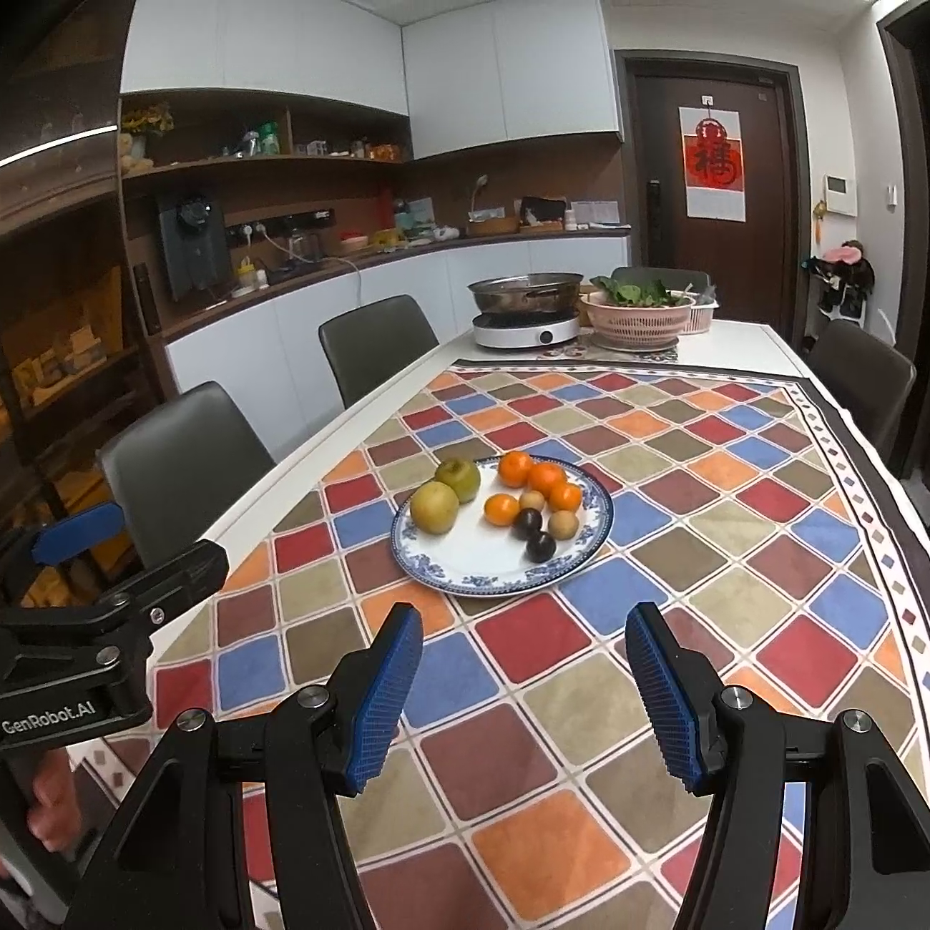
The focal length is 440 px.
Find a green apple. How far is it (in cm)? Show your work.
Location: (459, 473)
Edges: (443, 461), (477, 492)
Span in pixels = √((477 - 443)² + (492 - 461)²) = 46 px
Physical span ≈ 4.9 cm
Depth = focal length · physical span / span in pixels = 440 · 4.9 / 46 = 46.9 cm
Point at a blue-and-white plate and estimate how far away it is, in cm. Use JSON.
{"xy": [479, 560], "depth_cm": 39.4}
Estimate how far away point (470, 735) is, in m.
0.256
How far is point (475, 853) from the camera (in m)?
0.187
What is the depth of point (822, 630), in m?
0.283
